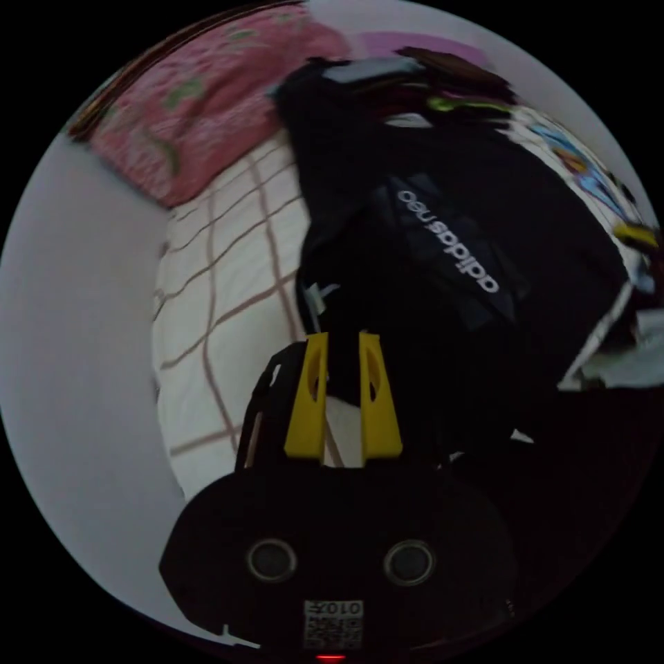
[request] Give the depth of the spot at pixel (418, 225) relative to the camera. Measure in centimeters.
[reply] 25.3
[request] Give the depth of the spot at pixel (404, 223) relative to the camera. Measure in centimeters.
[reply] 26.0
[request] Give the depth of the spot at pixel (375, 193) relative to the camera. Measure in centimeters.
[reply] 28.2
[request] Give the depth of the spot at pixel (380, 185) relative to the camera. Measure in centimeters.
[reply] 28.1
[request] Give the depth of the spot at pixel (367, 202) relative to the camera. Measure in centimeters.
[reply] 28.2
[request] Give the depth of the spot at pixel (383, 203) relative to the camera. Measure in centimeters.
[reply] 27.5
